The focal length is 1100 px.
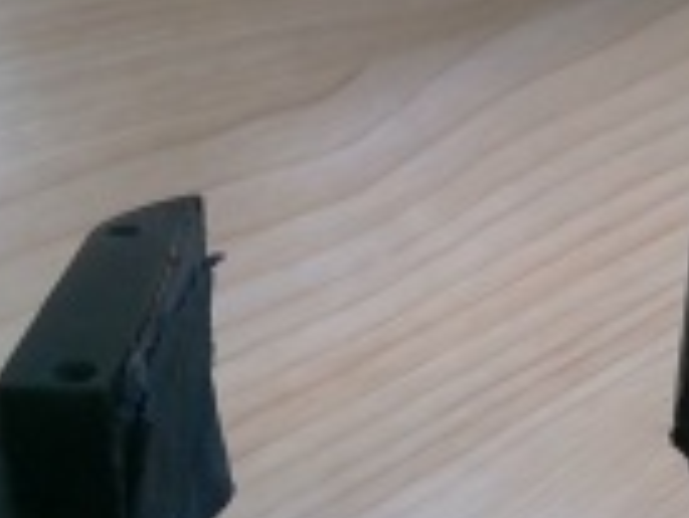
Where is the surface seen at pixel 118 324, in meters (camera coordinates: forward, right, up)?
(0.083, -0.017, -0.005)

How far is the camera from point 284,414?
0.19 metres

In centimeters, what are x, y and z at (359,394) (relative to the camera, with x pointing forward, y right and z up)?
(20.1, 0.3, -2.5)

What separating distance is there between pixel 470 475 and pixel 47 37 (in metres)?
0.11

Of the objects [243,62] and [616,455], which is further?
[616,455]

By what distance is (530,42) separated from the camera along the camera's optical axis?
0.762 ft

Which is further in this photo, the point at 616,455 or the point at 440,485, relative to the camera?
the point at 616,455

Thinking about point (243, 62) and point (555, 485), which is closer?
point (243, 62)

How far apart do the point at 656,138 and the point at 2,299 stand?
0.488 ft

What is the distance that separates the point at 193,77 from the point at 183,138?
11mm

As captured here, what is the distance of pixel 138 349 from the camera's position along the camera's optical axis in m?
0.08

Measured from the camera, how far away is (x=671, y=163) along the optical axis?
0.25 m

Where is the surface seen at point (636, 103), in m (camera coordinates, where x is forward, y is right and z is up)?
(0.245, 0.065, 0.035)

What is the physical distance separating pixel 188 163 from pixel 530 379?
0.08 m

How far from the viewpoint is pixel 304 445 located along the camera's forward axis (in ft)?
0.64

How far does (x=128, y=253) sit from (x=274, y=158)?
4.13 inches

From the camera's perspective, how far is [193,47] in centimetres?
19.4

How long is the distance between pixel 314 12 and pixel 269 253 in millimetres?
48

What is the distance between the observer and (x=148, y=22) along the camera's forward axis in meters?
0.19

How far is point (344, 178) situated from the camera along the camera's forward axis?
0.20m

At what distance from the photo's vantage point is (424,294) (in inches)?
8.29
